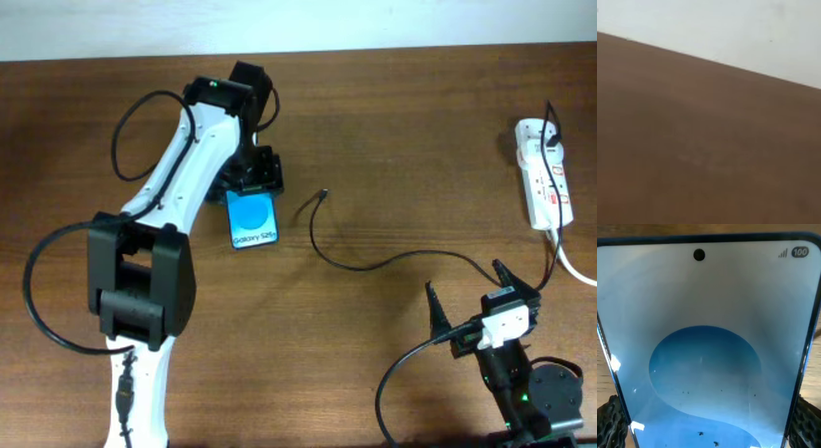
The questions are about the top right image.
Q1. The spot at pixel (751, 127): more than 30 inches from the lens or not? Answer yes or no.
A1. no

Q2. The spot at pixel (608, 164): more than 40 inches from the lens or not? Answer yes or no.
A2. no

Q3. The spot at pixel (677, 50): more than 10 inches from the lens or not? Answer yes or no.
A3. yes

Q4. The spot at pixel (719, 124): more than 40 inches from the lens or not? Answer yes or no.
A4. no

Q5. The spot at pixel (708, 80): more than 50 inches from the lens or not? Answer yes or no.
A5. no

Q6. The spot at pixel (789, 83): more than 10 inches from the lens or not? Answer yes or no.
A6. yes

